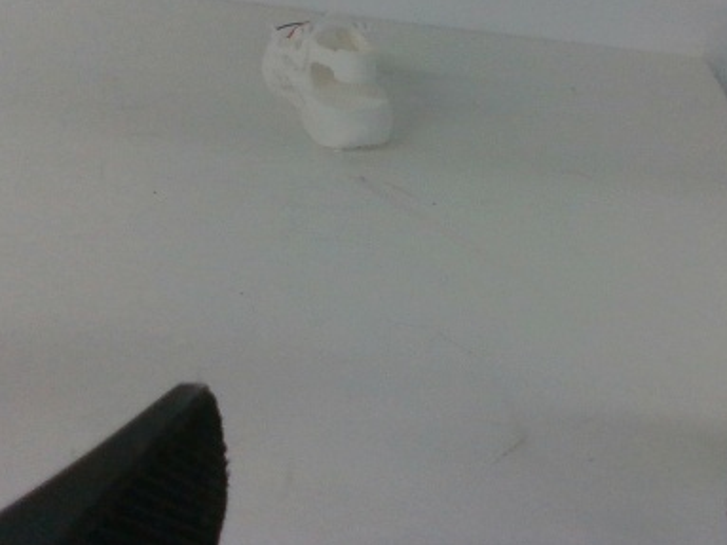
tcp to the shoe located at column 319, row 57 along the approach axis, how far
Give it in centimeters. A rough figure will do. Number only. 36
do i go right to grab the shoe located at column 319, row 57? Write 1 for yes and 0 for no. 0
